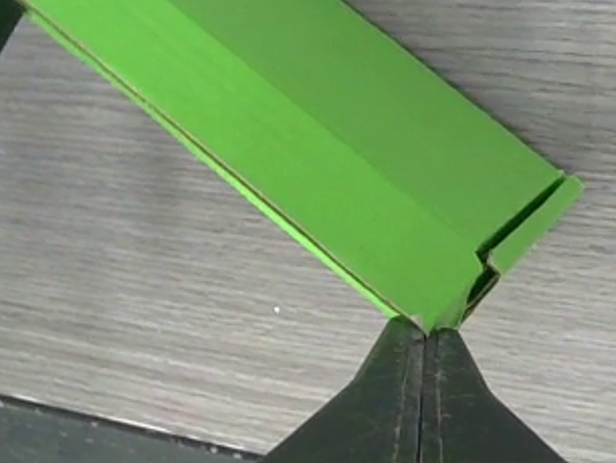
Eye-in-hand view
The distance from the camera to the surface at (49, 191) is 30.3cm.
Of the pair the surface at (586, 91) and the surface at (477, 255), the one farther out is the surface at (586, 91).
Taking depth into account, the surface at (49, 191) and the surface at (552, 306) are 18.4cm apart.
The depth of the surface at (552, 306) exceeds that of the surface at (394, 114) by 5.4cm.
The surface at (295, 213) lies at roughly 14.3cm from the camera.
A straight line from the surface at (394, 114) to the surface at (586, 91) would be 6.9cm long.
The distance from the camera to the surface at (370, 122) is 16.8cm.
